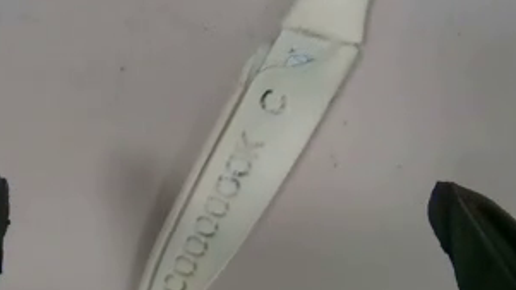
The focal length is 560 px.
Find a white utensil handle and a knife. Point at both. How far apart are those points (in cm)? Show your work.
White utensil handle: at (326, 14), depth: about 16.9 cm
Knife: at (295, 71), depth: about 17.1 cm
Gap across the image: about 1.9 cm
Depth gap = 17.1 - 16.9 = 0.2 cm
Straight-line distance = sqrt(gap across the image^2 + depth gap^2) = sqrt(1.9^2 + 0.2^2) = 1.9 cm
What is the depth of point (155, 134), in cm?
18.2
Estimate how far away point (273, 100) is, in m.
0.172
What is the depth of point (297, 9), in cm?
16.8
